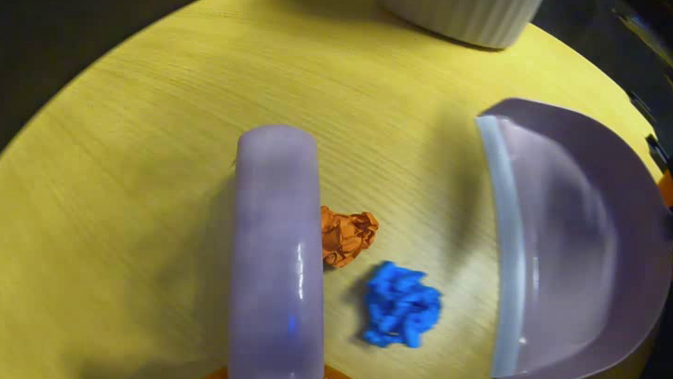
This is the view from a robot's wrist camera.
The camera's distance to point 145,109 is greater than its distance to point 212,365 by 6 centimetres.
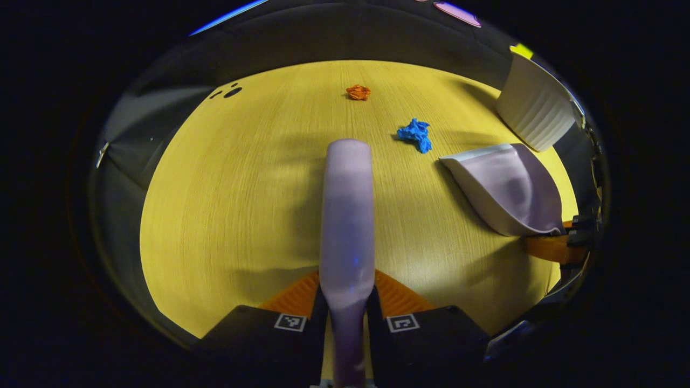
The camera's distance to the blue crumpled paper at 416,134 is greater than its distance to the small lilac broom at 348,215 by 6 centimetres.
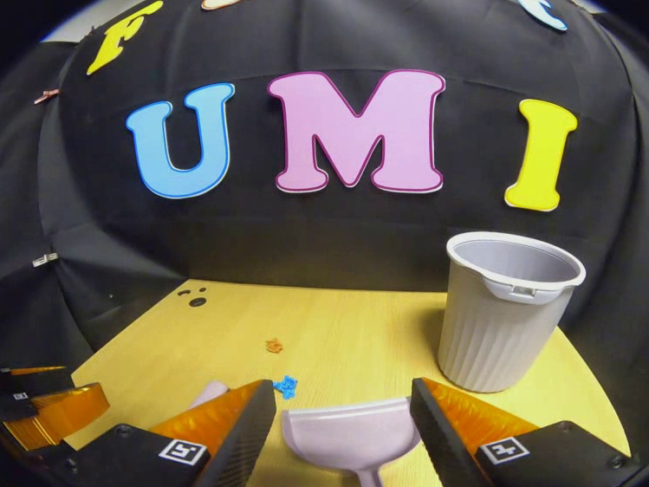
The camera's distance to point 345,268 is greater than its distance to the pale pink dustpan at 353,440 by 38 centimetres.
